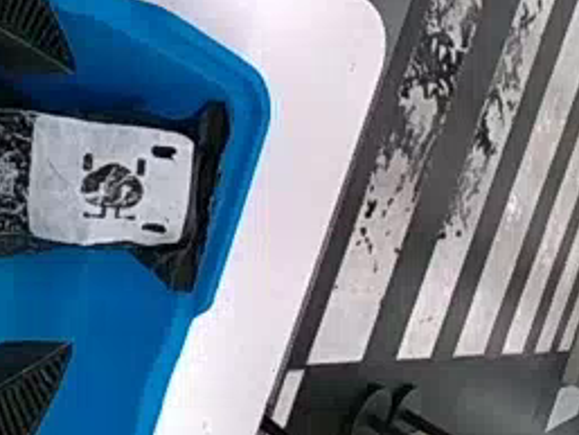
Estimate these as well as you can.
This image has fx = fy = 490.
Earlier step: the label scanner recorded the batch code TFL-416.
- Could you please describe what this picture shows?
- A black packet with a white label lies in a blue tray on a white surface, with dark gripper fingers at the left edge and a floor striped with light and shadow on the right.
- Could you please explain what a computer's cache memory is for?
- Cache memory keeps frequently used data close to the processor so it can be reached more quickly.
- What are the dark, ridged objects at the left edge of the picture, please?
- The gripper's fingers
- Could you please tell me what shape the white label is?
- Roughly rectangular
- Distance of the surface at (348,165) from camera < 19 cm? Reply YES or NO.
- NO
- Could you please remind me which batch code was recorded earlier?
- The batch code recorded earlier was TFL-416.
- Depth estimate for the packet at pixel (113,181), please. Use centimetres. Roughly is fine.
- about 20 cm
